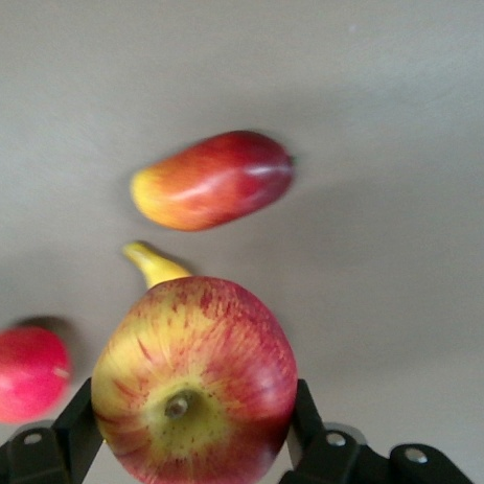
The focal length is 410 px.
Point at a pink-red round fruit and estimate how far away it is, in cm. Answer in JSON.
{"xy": [16, 373], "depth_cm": 30.7}
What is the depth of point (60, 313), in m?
0.36
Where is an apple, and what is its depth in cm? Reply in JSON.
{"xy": [194, 371], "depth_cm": 12.1}
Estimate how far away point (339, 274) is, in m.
0.37
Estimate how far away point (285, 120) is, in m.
0.33
